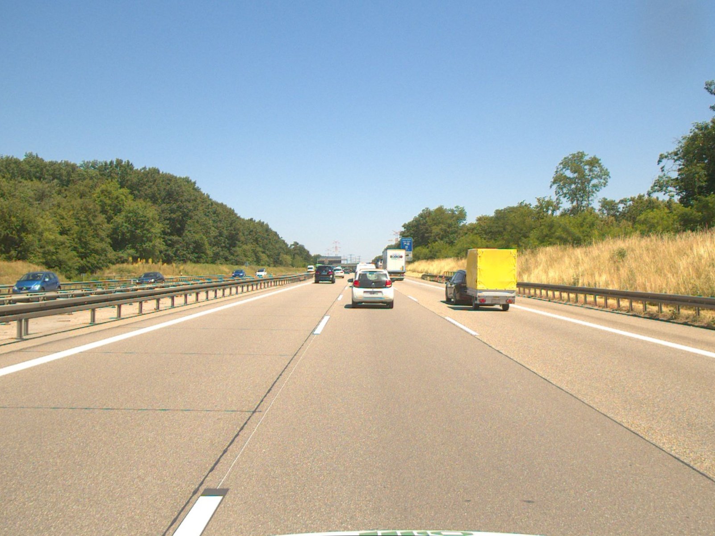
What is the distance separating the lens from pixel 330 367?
11.3 meters

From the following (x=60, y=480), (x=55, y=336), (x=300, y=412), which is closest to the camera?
(x=60, y=480)

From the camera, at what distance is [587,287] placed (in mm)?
36839

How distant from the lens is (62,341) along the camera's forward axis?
14832mm

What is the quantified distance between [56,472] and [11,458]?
1.85 ft

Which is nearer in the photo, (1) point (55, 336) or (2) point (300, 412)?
(2) point (300, 412)

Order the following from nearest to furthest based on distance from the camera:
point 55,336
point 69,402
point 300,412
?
point 300,412, point 69,402, point 55,336

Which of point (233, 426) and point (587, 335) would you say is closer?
point (233, 426)

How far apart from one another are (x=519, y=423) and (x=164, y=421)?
3544 millimetres

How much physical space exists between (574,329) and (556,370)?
828 centimetres

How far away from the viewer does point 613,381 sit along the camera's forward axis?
32.7 ft

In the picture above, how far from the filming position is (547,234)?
216ft

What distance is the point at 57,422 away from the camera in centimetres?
716

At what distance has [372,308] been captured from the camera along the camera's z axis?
91.2 ft

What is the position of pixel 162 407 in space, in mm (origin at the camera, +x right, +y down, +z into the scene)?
(-2127, 1455, 7953)

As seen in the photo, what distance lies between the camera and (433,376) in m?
10.4

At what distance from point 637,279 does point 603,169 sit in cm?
4639

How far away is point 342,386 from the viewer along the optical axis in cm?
945

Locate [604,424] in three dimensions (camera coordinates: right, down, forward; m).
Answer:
(2.48, 1.50, 7.19)

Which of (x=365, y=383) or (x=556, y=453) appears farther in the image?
(x=365, y=383)

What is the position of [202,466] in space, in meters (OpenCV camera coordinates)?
(-1.24, 1.51, 5.78)

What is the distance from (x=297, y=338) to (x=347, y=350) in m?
2.31

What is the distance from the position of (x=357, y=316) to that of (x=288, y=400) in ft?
49.9
